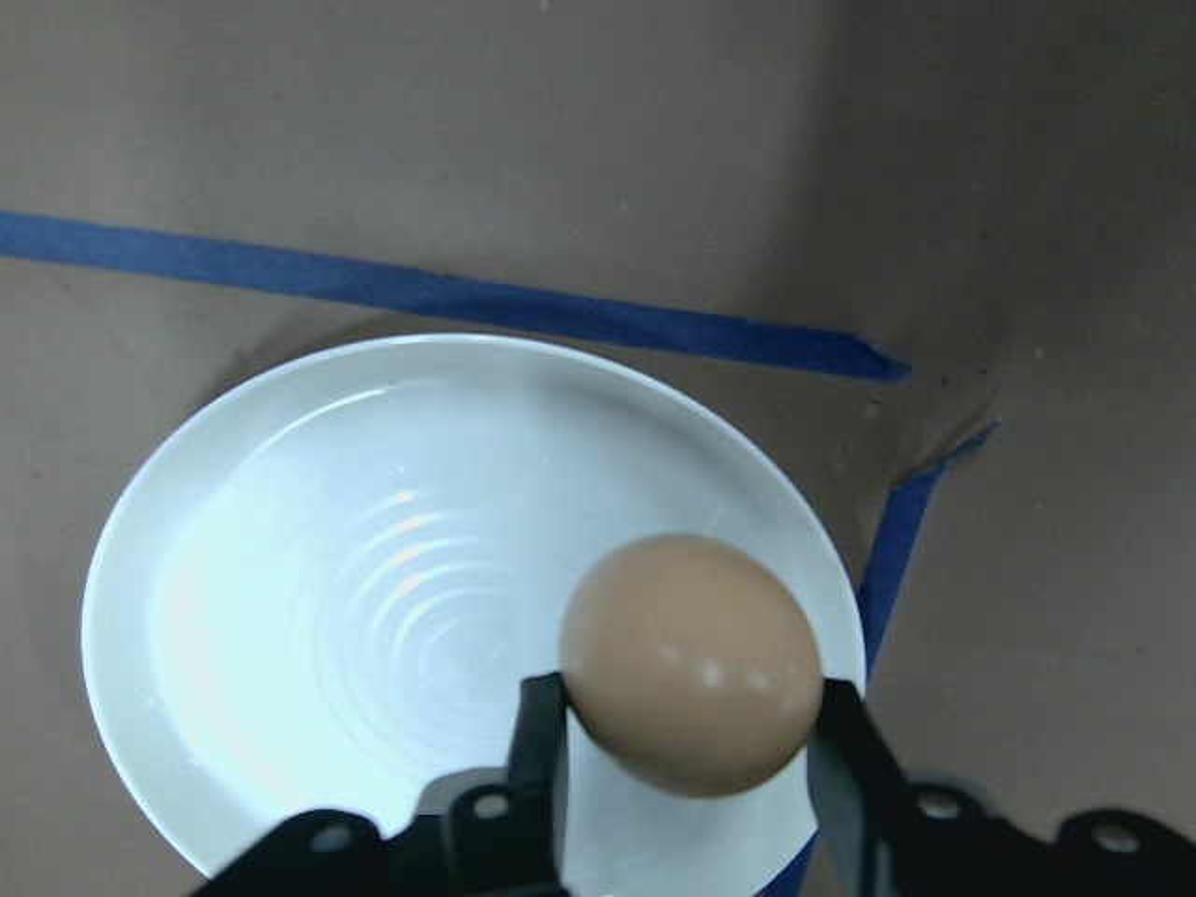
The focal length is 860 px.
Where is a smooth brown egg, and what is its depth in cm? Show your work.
Pixel: (692, 668)
Edge pixels: (607, 748), (775, 580)
Size in the image = √((775 - 607)² + (748 - 580)²) = 238 px
Real size ≈ 3.8 cm
Distance from the camera = focal length × real size / size in the image = 860 × 3.8 / 238 = 13.7 cm
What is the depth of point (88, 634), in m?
0.20
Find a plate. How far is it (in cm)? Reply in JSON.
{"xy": [339, 569], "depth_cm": 20.7}
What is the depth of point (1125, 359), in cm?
19.0
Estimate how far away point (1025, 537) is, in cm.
20.7
